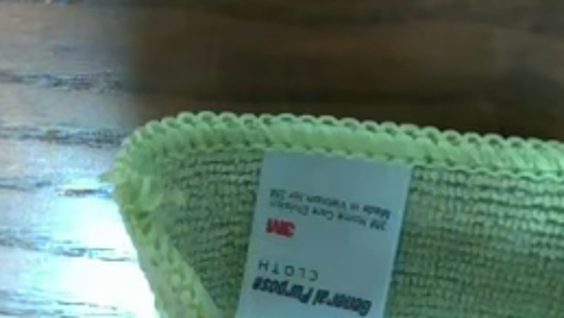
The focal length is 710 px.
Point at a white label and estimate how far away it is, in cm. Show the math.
Location: (325, 277)
Edges: (247, 265), (389, 291)
Apparent size = sqrt((389 - 247)^2 + (291 - 265)^2) = 144 px
Physical size: about 2.2 cm
Depth = focal length * physical size / apparent size = 710 * 2.2 / 144 = 10.8 cm
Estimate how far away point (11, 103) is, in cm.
11.1
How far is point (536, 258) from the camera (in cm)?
10.2
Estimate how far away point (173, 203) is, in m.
0.10
